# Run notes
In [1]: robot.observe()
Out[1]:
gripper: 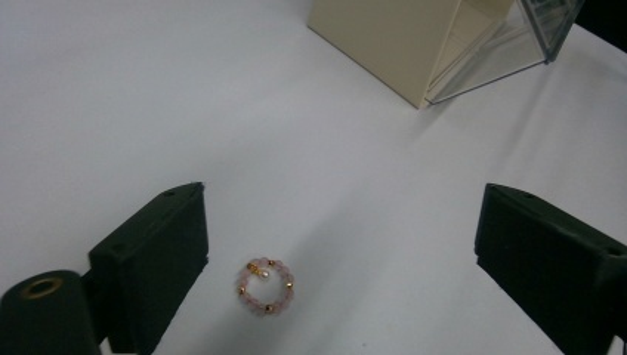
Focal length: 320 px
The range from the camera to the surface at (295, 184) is 19.8 cm.
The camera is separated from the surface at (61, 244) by 14.7 cm.
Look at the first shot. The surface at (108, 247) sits 6.3 cm from the camera.
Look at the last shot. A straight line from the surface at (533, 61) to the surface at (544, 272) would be 19.2 cm long.
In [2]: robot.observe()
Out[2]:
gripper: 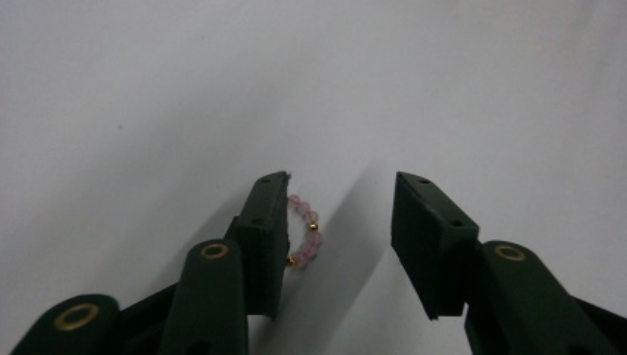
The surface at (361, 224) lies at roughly 12.3 cm from the camera.
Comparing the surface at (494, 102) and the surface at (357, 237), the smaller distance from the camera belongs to the surface at (357, 237).
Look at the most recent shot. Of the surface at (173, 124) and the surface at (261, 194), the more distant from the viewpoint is the surface at (173, 124).
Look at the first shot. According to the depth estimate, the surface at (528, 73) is 36.0 cm from the camera.
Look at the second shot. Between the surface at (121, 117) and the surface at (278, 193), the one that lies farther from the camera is the surface at (121, 117).
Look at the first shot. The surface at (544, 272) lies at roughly 7.3 cm from the camera.
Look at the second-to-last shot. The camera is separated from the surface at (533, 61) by 20.9 cm.
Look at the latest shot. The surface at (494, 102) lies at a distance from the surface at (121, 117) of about 16.3 cm.
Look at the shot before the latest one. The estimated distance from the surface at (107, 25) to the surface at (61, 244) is 16.3 cm.
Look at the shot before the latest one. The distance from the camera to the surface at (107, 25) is 22.6 cm.
